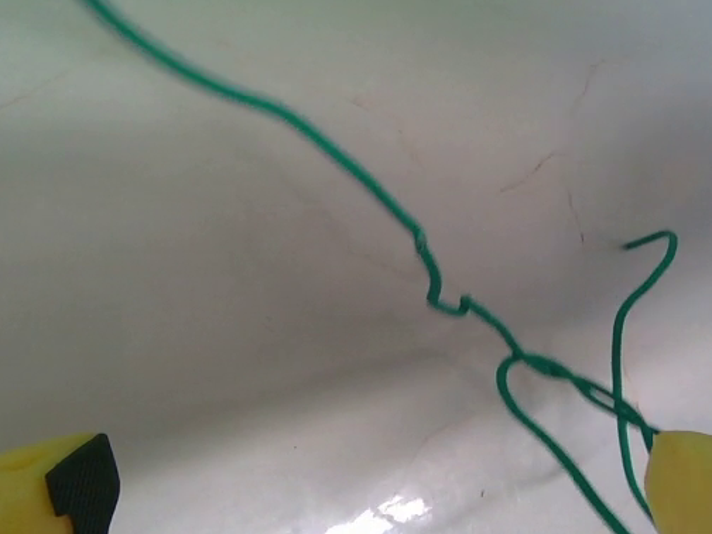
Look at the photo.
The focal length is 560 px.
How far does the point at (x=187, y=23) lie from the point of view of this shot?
About 15.2 centimetres.

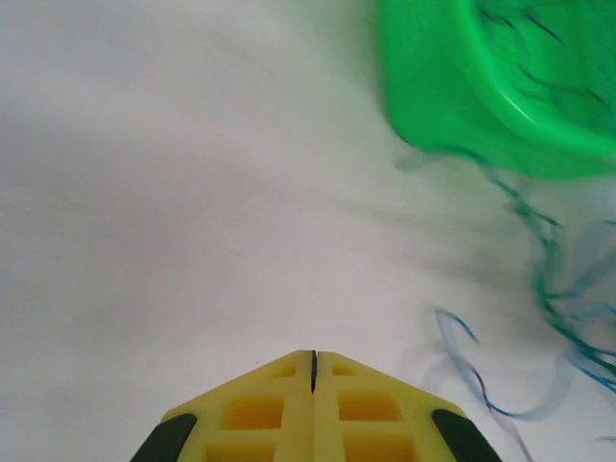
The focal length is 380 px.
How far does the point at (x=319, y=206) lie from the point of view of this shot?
About 21.9 centimetres.

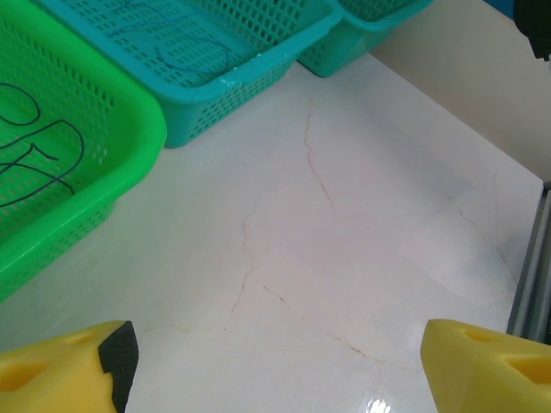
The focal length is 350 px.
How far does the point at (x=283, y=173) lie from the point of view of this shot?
About 37.2 centimetres.

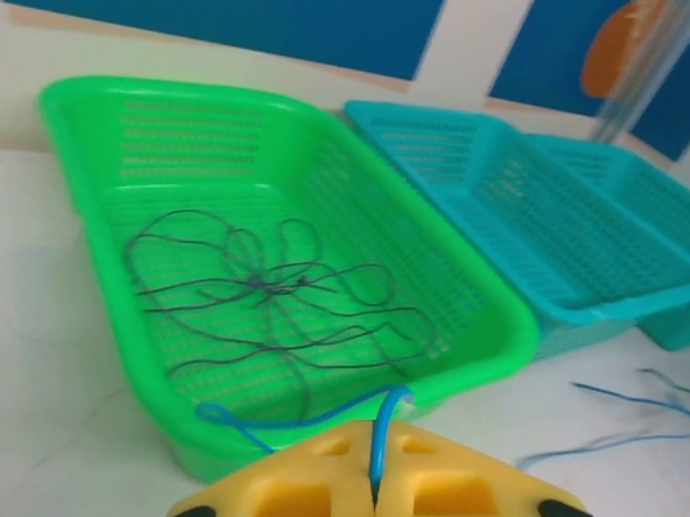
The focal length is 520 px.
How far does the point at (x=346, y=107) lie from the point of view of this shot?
About 54.6 centimetres.

